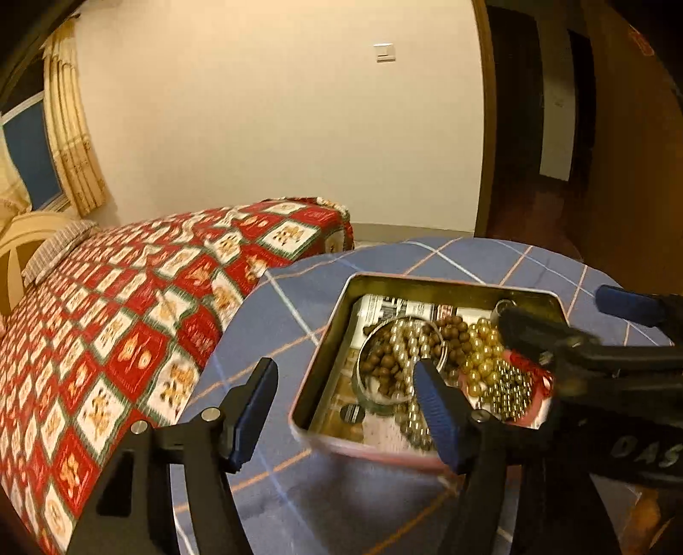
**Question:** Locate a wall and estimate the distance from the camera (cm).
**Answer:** <277, 128>, 118.0 centimeters

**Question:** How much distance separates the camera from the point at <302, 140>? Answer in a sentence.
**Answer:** It's 120.1 centimeters away.

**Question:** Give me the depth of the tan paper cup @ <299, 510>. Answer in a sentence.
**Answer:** I'd need a view that shows the tan paper cup, and this one doesn't.

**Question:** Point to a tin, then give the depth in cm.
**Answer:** <367, 448>, 12.2 centimeters

